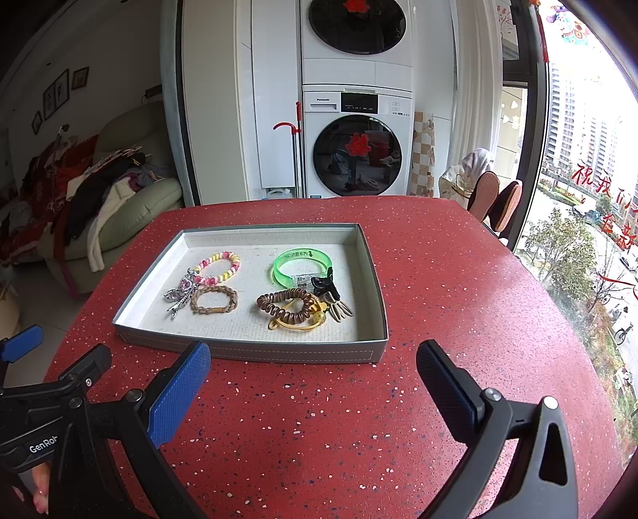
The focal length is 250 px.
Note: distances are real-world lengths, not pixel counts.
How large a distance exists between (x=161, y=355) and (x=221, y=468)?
0.141 meters

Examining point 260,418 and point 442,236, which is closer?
point 260,418

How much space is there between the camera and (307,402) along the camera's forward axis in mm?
188

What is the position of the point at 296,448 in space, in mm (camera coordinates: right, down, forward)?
(-12, 136, 154)

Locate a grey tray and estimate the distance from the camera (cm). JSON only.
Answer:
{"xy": [247, 351], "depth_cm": 20.6}

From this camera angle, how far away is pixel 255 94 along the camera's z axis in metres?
1.043

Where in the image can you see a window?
(590, 199)

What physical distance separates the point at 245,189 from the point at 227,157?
17.7 cm

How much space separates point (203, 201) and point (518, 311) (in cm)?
128.8

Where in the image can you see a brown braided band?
(214,299)

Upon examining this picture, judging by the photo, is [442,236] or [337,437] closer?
[337,437]

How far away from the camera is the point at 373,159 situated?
1.227 metres

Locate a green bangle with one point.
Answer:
(301, 265)

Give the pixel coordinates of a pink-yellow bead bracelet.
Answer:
(219, 266)

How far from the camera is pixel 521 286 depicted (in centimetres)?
28.1

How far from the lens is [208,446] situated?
150mm

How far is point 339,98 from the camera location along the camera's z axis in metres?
1.030

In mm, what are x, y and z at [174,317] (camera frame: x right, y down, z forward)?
(-166, 54, 258)

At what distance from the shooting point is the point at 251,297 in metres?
0.285

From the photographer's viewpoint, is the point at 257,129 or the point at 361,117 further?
the point at 257,129

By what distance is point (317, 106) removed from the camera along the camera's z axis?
41.94 inches

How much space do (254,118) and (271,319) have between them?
1.270 meters

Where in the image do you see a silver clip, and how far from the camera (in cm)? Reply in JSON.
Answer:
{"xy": [179, 293], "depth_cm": 28.0}
